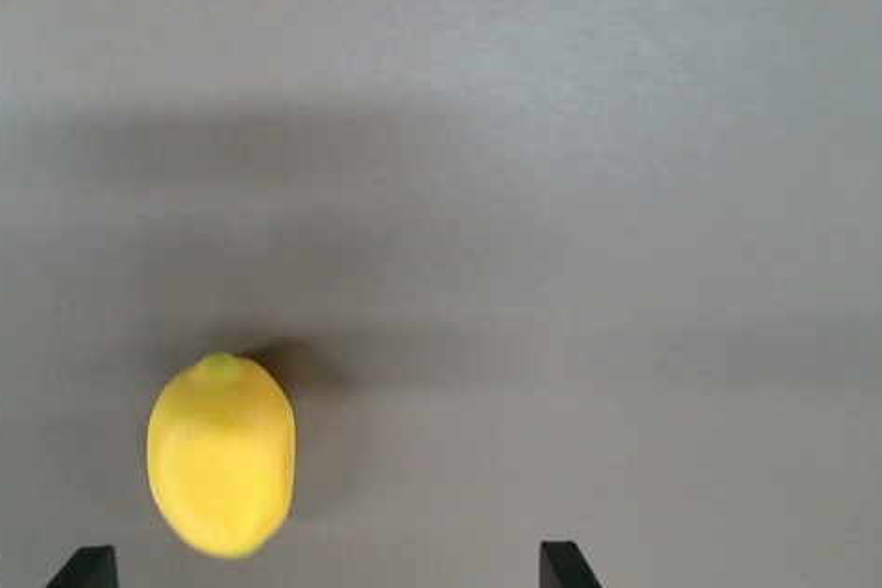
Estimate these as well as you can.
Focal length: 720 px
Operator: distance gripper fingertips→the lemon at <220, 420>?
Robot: ~5.2 in
